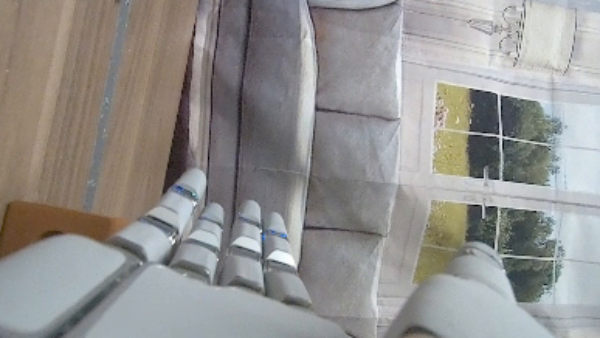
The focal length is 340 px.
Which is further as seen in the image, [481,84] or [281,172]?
[481,84]

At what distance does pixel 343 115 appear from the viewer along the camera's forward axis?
0.581 metres

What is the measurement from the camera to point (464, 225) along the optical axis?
0.583 m

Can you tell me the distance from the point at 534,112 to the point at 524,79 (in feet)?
0.194

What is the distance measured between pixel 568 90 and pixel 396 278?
0.463 metres

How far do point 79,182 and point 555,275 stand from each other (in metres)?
0.744

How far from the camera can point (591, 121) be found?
25.62 inches

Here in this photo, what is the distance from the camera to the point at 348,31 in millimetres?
609

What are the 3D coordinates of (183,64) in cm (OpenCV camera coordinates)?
(-18.1, -14.7, 56.1)

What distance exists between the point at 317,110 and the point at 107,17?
341 mm

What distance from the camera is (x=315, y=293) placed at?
1.925 feet

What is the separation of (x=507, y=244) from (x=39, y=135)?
661 mm

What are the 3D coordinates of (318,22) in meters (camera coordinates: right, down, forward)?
(0.032, -0.222, 0.603)

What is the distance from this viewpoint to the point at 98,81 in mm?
285

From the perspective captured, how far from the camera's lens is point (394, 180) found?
0.577 meters

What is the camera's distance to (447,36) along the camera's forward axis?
2.094 ft

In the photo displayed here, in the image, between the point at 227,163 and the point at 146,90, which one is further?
the point at 227,163

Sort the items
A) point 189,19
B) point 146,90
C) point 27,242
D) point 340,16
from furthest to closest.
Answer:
point 340,16 → point 189,19 → point 146,90 → point 27,242

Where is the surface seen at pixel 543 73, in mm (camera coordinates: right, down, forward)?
(458, -162, 660)

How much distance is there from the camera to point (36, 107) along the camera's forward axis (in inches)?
8.31

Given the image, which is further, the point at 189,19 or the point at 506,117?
the point at 506,117

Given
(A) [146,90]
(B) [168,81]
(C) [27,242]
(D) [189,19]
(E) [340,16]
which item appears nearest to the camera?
(C) [27,242]

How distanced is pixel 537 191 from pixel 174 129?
63.7 cm
